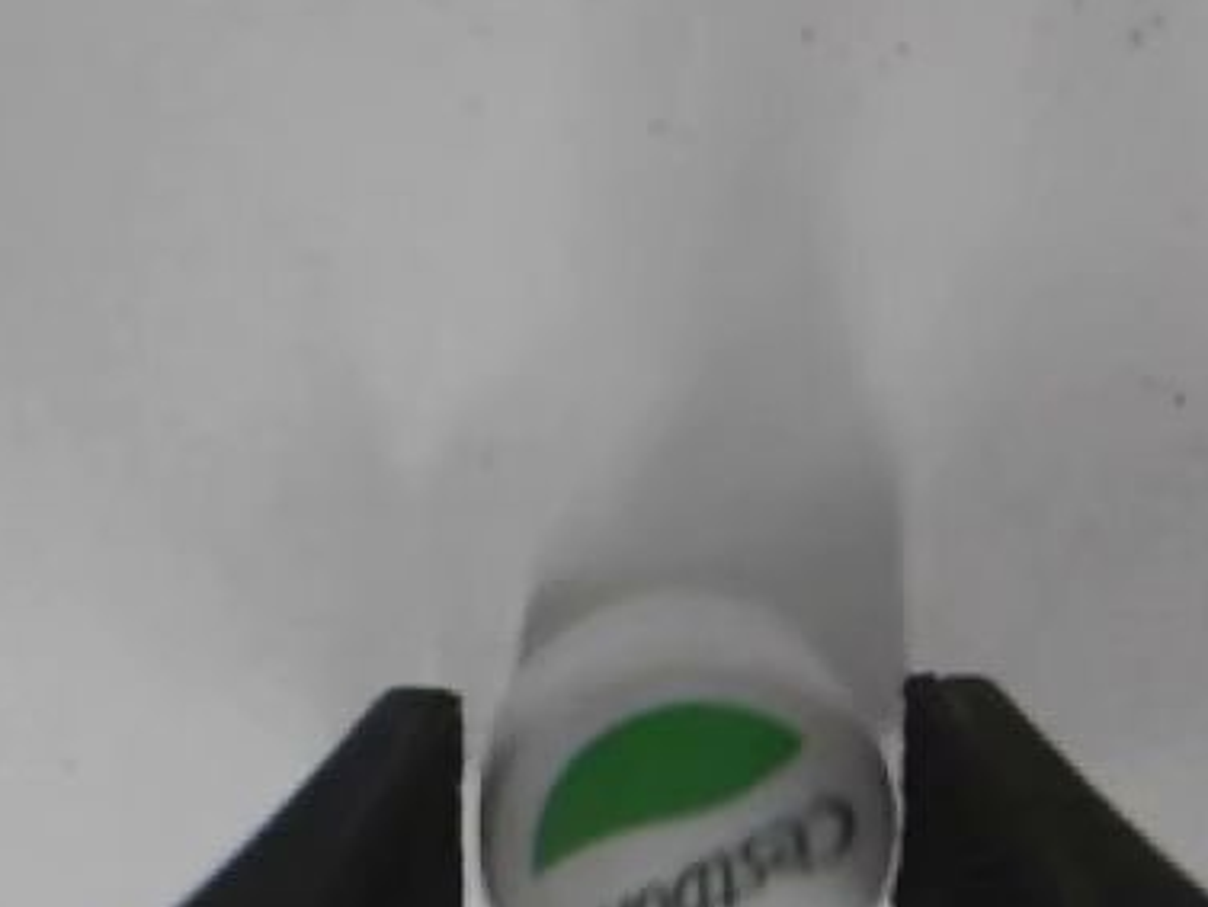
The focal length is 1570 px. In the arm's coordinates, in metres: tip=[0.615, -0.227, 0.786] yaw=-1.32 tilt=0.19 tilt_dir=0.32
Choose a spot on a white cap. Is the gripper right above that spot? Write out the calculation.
White cap: pixel (690, 854)
Going straight down, the gripper lands at: (691, 800)
Error right in the image ≈ 0.000 m
Error up in the image ≈ 0.001 m
Image right, in the arm's axes = (cos(yaw), sin(yaw)) = (cos(-1.32), sin(-1.32)) = (0.248, -0.969)
Image up, in the arm's axes = (-sin(yaw), cos(yaw)) = (0.969, 0.248)
Move = error right * image right + error up * image up = 0.000 * (0.248, -0.969) + 0.001 * (0.969, 0.248) = (0.001, 0.000) m
Goal = tip + move = (0.615, -0.227) + (0.001, 0.000) = (0.616, -0.227) m
Length of the move = sqrt(0.001^2 + 0.000^2) = 0.001 m
Lined up (within 0.02 m)? 0.001 < 0.02, so yes
